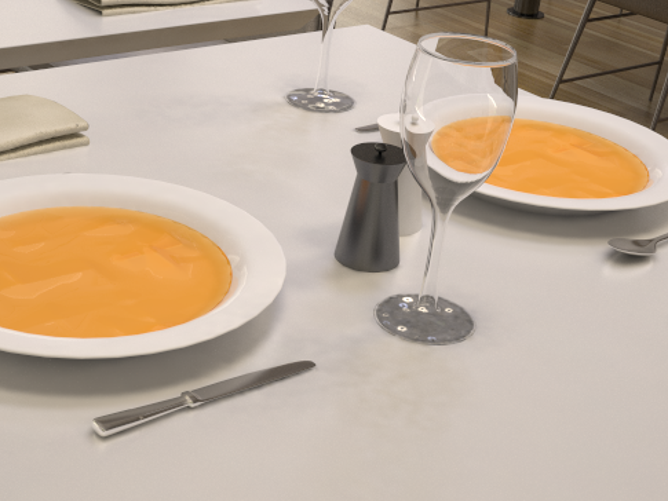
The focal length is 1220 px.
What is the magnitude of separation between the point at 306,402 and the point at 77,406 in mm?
162

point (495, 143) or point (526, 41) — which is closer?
point (495, 143)

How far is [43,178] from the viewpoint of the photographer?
3.60 ft

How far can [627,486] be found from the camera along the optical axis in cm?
82

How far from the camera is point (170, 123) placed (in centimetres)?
134

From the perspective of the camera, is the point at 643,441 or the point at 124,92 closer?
the point at 643,441

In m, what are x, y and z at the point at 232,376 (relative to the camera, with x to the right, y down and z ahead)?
(-0.08, 0.09, 0.89)

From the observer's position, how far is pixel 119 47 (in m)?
1.65

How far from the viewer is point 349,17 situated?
4.63 metres

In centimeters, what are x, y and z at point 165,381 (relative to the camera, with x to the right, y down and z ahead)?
(-12, 10, 88)

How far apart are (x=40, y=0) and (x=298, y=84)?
45 cm

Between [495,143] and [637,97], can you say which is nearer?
[495,143]

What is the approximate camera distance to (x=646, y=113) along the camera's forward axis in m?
3.95

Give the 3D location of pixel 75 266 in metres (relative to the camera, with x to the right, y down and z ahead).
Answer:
(-0.21, 0.01, 0.98)

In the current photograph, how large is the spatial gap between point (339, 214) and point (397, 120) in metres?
0.11

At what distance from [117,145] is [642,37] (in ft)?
12.6

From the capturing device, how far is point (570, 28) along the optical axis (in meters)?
4.79

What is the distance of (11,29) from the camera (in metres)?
1.59

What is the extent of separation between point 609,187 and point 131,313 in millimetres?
552

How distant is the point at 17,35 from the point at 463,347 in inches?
34.1

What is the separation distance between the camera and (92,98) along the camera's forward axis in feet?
4.56

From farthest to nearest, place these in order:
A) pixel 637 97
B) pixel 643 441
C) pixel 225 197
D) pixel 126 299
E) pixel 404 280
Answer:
1. pixel 637 97
2. pixel 225 197
3. pixel 404 280
4. pixel 126 299
5. pixel 643 441

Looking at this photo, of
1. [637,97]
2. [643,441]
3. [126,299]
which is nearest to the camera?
[643,441]
